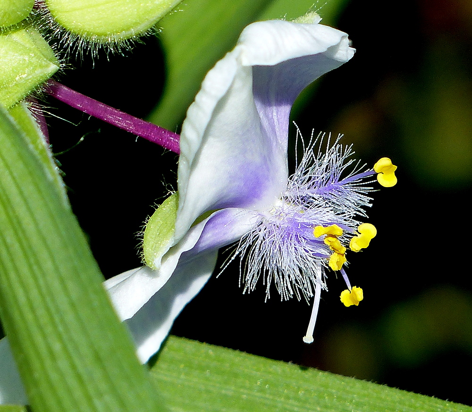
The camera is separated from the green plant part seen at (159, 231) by 3.3 in.
